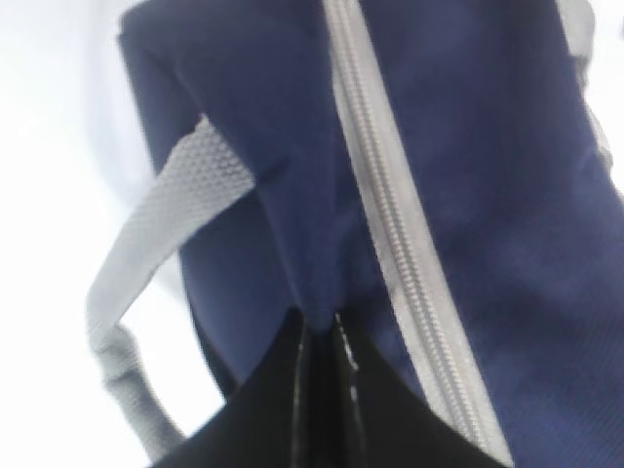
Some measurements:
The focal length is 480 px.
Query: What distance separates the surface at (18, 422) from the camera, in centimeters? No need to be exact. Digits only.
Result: 29
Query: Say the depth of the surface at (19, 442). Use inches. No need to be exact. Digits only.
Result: 11
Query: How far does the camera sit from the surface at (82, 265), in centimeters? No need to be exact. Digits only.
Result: 30
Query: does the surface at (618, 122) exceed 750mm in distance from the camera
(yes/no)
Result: no
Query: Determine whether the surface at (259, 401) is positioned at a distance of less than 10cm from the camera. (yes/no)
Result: yes
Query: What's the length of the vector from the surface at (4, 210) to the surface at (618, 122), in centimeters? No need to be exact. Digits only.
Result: 45
